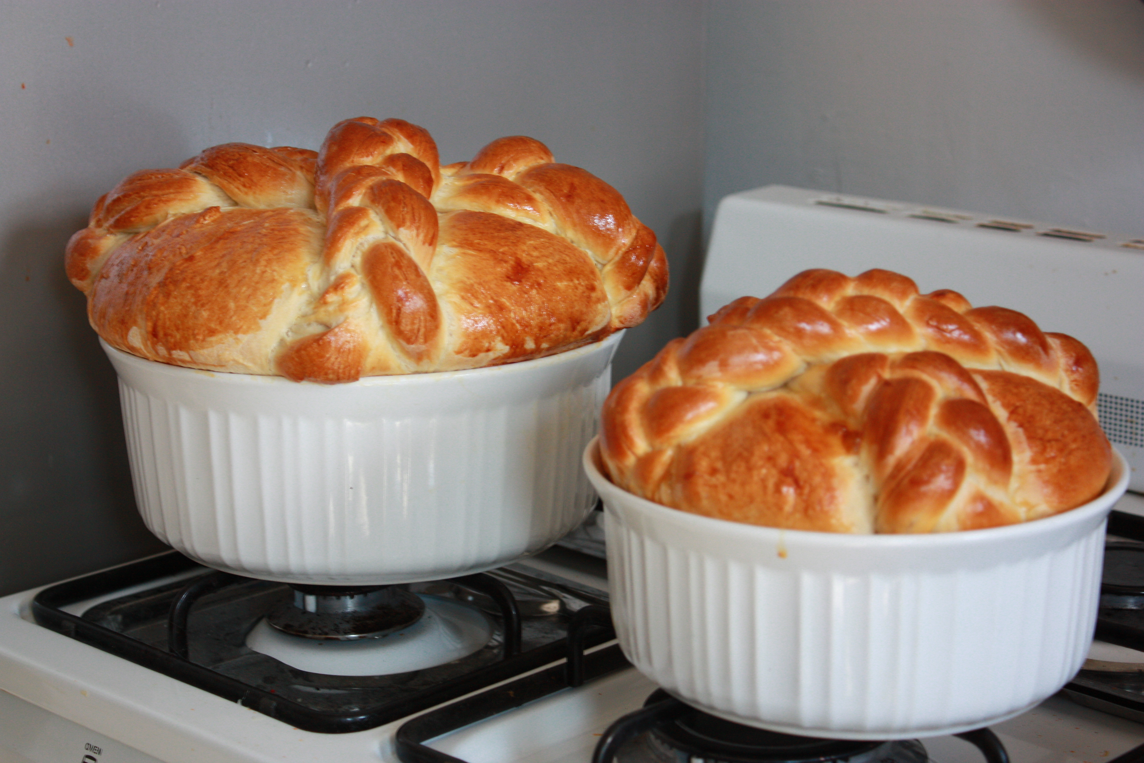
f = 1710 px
> Quick one: depth of the burner cap near (347, 612)? Report lengths in m. A rough figure will do.
0.87 m
> What's your best estimate of how long the braided bread loaf near (364, 260) is? Report lengths in m. A rough figure will do.
0.28 m
> Which one is more distant from the lens: the white ceramic souffle dish near (854, 614) or the braided bread loaf near (364, 260)?
the braided bread loaf
